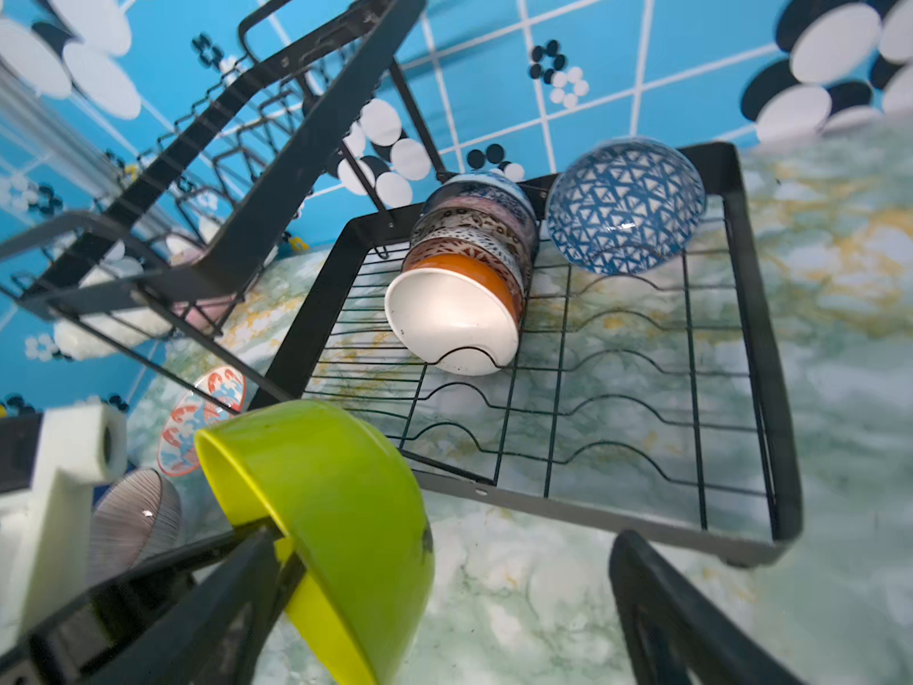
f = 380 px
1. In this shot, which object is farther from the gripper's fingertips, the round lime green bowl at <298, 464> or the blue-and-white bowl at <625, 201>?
blue-and-white bowl
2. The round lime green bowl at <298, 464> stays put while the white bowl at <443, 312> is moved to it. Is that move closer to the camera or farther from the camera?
closer
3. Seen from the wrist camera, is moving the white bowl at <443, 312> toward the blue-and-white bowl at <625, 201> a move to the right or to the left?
right
